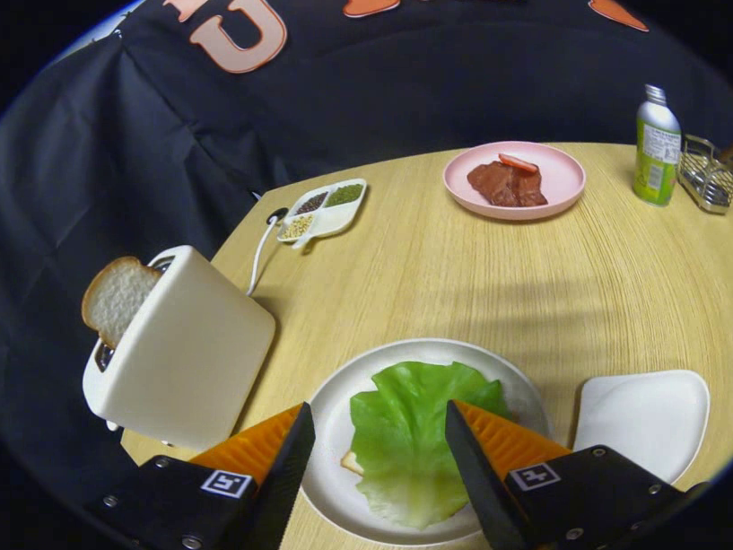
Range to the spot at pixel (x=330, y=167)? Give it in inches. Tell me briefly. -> The spot at pixel (x=330, y=167) sits 32.3 in from the camera.
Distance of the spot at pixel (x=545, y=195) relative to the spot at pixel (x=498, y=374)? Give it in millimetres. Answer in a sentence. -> Taking depth into account, the spot at pixel (x=498, y=374) and the spot at pixel (x=545, y=195) are 280 mm apart.
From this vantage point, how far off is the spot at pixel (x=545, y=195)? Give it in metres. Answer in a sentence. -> Along the camera's viewing axis, the spot at pixel (x=545, y=195) is 0.323 m out.
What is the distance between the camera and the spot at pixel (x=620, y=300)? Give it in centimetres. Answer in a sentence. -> From where the picture was taken, the spot at pixel (x=620, y=300) is about 19.9 cm away.
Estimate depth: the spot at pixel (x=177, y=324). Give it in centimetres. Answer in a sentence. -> The spot at pixel (x=177, y=324) has a depth from the camera of 22.6 cm.
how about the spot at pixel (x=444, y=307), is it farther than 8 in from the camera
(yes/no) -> yes
